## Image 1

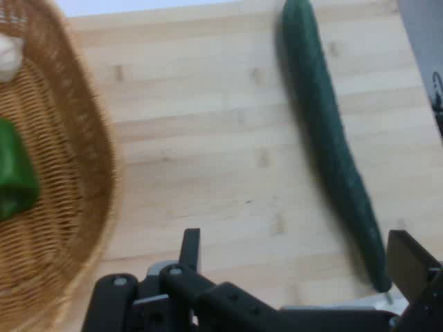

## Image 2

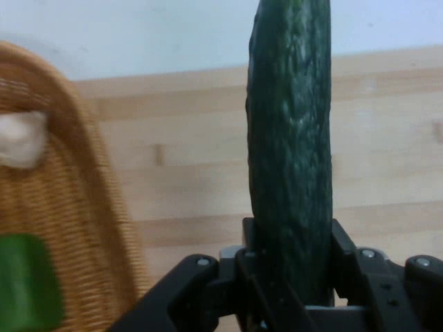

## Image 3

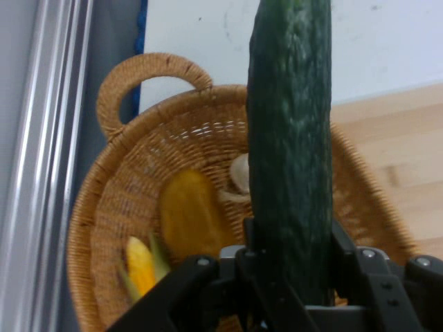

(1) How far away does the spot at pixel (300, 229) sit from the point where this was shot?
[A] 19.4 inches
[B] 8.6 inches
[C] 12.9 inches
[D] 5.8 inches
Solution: [D] 5.8 inches
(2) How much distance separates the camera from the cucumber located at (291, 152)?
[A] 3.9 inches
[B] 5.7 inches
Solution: [B] 5.7 inches
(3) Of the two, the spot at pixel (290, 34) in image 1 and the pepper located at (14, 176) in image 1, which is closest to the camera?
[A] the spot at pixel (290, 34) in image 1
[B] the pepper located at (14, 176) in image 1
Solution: [B] the pepper located at (14, 176) in image 1
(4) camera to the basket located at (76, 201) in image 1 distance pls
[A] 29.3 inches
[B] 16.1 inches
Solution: [B] 16.1 inches
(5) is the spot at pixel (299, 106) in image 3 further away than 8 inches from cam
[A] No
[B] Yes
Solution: [A] No
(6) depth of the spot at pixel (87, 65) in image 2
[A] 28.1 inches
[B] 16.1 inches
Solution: [B] 16.1 inches
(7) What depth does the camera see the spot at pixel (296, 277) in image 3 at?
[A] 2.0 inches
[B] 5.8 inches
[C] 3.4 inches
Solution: [B] 5.8 inches
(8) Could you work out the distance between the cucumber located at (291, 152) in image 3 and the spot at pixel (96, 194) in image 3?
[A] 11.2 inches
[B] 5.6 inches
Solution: [A] 11.2 inches
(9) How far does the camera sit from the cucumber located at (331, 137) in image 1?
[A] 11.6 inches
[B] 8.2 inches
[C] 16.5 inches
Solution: [C] 16.5 inches
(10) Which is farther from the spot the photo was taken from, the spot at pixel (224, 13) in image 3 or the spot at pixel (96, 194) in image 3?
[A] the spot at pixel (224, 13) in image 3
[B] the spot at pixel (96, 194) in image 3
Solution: [A] the spot at pixel (224, 13) in image 3
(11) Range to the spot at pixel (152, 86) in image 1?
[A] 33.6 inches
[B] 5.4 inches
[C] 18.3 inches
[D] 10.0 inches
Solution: [C] 18.3 inches
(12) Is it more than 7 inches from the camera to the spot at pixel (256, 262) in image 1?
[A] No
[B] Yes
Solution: [B] Yes
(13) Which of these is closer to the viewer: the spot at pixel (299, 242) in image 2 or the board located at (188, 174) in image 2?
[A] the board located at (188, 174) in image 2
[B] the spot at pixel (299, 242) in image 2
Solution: [B] the spot at pixel (299, 242) in image 2
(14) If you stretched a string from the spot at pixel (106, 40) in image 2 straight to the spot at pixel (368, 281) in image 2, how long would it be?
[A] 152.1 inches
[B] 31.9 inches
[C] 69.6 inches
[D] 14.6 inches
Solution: [D] 14.6 inches
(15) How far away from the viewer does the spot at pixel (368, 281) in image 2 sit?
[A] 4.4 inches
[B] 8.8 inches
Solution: [A] 4.4 inches
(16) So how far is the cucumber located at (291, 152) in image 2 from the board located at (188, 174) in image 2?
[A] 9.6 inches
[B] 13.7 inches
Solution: [A] 9.6 inches
